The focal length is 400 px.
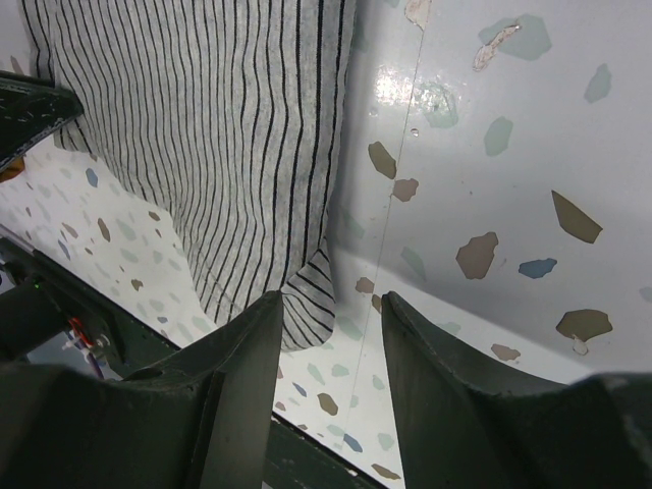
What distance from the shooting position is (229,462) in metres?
0.077

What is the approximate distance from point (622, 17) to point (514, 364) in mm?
114

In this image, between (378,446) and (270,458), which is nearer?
(378,446)

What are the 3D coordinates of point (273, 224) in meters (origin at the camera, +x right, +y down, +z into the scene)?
(-0.026, -0.011, 0.171)

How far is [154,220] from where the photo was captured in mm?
244

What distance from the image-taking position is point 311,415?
26.0cm

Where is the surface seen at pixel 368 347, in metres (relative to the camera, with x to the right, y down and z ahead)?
(0.016, 0.047, 0.193)

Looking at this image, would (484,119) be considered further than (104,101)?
No

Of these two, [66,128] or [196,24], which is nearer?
[196,24]

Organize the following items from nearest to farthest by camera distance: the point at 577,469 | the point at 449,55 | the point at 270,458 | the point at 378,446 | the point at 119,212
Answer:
1. the point at 577,469
2. the point at 449,55
3. the point at 378,446
4. the point at 119,212
5. the point at 270,458

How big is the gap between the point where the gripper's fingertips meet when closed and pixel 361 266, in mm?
26

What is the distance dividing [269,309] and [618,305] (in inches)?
4.15

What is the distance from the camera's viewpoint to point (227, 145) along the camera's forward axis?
0.169 meters

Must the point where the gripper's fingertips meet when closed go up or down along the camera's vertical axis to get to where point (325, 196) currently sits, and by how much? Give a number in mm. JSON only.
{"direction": "up", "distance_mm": 38}

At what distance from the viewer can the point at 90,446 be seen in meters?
0.039

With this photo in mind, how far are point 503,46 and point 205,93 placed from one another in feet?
0.380

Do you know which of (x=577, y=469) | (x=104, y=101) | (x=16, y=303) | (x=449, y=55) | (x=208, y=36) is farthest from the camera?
(x=16, y=303)

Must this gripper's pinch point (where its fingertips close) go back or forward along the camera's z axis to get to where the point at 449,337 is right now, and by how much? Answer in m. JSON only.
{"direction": "back", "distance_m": 0.052}

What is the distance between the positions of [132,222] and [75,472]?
25.0 cm

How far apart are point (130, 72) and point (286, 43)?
9.8 cm

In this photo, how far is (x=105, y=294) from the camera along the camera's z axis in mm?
361

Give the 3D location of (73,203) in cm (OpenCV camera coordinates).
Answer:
(-19.5, -3.6, 29.8)

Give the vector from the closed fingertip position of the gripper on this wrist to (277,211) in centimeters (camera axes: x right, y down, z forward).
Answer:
(-2.2, -3.4, 1.6)

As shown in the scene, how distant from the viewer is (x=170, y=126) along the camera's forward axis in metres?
0.186

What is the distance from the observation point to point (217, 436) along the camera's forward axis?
0.069 meters

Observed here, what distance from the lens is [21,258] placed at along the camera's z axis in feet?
1.362

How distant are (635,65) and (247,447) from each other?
0.409 ft
